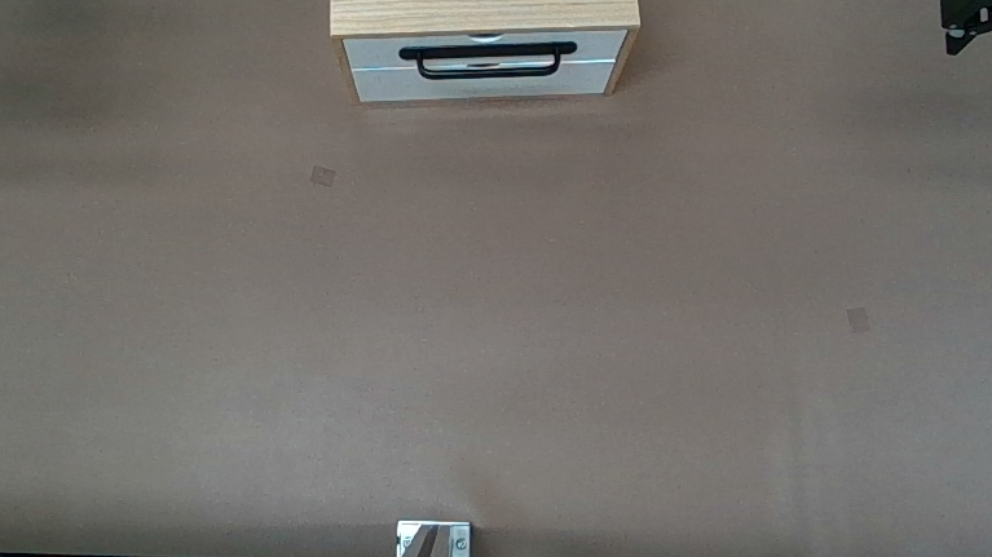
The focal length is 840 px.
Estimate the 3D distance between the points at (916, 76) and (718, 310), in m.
0.436
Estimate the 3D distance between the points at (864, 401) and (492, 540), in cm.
47.7
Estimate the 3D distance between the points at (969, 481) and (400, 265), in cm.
71.8
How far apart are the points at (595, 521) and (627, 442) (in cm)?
9.7
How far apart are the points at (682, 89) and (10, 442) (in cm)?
95.3
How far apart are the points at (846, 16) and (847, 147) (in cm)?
19.8
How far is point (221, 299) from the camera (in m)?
1.059
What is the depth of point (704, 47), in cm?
117.1
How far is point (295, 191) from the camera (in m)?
1.107
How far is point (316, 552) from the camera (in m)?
0.966
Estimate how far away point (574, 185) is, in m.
1.107
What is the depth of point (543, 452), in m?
0.999
